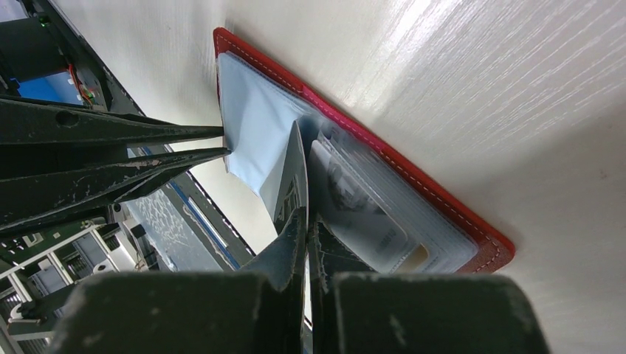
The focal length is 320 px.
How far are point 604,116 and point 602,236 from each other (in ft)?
0.113

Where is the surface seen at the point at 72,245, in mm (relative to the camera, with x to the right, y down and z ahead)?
(-2515, 715, 3331)

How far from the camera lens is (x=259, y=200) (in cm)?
23.0

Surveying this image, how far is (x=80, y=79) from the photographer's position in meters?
0.404

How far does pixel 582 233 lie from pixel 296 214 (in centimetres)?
9.4

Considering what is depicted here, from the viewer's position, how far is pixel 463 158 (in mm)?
104

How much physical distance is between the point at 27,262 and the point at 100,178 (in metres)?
4.067

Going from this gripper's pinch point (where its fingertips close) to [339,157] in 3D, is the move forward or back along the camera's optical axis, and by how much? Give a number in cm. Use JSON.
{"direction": "back", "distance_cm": 2.5}

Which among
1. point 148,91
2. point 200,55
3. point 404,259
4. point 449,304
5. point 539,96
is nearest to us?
point 449,304

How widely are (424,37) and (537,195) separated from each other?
57mm

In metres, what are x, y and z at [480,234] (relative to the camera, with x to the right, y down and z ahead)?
(0.058, 0.020, 0.109)

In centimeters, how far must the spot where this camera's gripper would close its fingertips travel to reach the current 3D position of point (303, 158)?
2.6

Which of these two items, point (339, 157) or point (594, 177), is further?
point (339, 157)

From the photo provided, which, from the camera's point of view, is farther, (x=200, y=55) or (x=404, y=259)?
(x=200, y=55)

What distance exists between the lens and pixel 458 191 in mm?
111

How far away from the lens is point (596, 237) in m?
0.087

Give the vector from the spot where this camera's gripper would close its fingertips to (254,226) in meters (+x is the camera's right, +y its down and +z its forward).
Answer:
(-0.045, 0.022, 0.112)

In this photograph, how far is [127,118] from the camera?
20.9 centimetres

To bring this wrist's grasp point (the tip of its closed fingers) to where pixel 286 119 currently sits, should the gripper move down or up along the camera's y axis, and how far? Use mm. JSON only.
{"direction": "up", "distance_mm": 44}

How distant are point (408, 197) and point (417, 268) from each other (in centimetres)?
2.7

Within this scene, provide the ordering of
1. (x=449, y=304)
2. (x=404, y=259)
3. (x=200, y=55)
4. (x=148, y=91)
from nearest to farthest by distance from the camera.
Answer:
(x=449, y=304) < (x=404, y=259) < (x=200, y=55) < (x=148, y=91)

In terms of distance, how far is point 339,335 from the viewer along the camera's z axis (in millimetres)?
31

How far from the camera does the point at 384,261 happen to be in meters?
0.127

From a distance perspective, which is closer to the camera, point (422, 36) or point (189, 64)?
point (422, 36)

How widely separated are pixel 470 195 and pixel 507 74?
0.137 feet

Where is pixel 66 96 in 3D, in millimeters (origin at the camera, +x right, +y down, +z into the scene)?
(-460, -154, 592)

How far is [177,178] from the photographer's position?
347 mm
